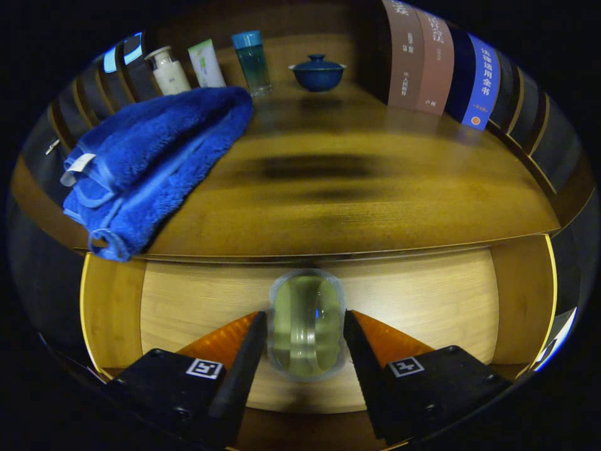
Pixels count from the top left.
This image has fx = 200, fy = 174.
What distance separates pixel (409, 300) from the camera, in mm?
about 173 mm
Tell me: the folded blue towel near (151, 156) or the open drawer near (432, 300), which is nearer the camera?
the folded blue towel
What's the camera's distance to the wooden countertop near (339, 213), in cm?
about 10.5 cm
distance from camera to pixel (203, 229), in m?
about 0.109 m
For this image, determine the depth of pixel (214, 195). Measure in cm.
about 12.4 cm
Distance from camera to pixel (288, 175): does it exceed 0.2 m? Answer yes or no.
no
